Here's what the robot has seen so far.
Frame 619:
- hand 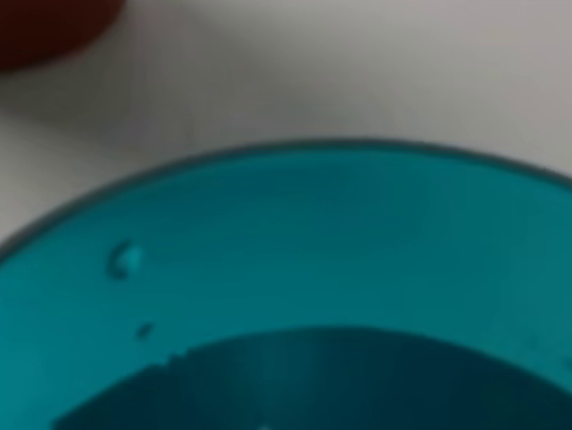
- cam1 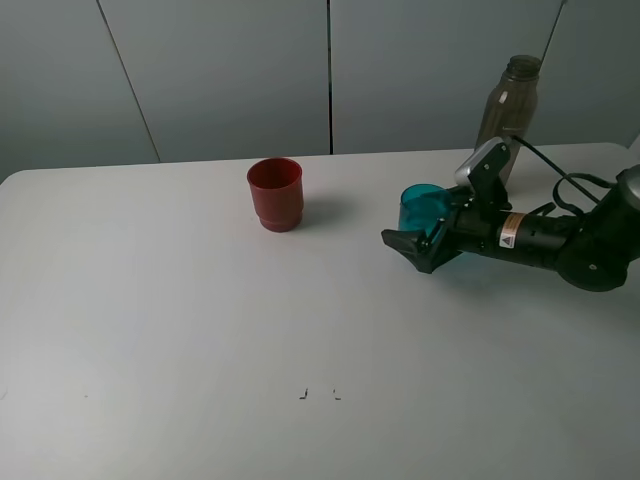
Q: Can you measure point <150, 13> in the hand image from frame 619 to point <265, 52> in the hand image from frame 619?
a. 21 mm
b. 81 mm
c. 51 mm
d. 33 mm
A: d.
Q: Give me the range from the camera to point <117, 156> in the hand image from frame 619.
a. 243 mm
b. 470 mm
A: a.
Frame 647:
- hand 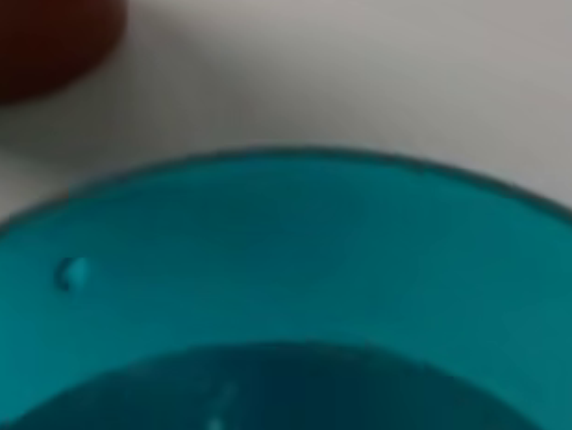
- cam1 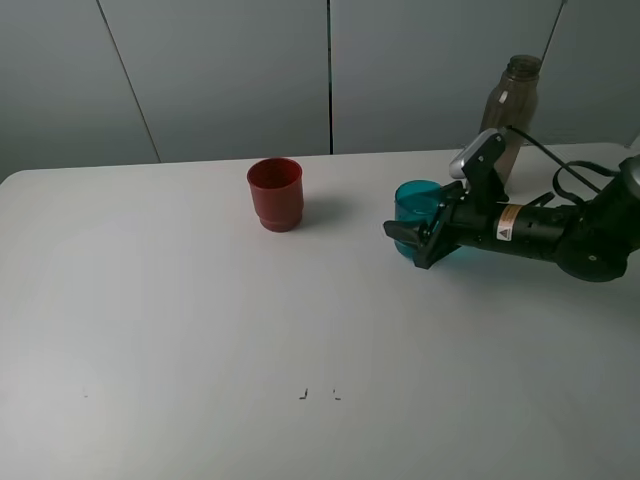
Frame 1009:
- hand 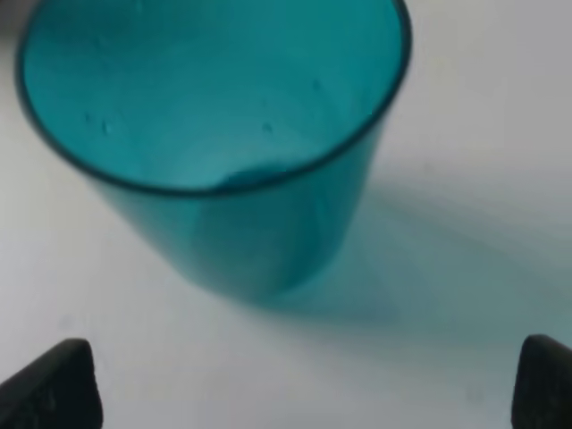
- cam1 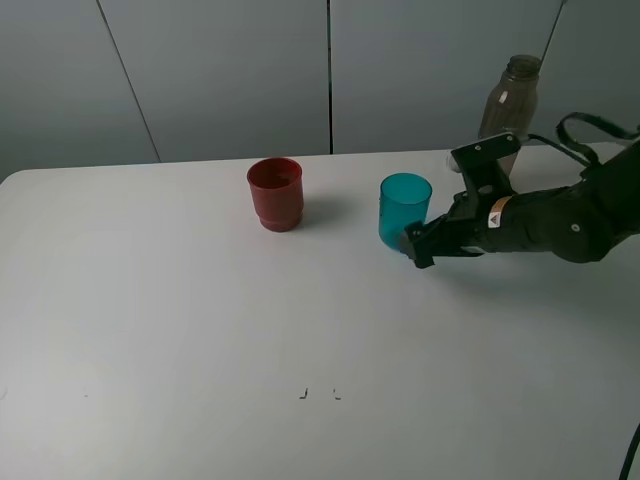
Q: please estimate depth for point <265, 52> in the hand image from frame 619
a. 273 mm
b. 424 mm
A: a.
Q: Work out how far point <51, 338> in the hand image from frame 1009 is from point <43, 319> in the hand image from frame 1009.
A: 7 mm
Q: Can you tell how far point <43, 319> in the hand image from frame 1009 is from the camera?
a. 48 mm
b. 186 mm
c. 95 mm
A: b.
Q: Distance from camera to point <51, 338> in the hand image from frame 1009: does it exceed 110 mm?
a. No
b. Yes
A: b.
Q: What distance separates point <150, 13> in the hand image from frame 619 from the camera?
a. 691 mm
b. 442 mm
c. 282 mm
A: c.
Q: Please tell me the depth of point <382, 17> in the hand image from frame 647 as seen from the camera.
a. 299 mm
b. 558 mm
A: a.
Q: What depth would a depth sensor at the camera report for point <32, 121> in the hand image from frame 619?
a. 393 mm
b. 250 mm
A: b.
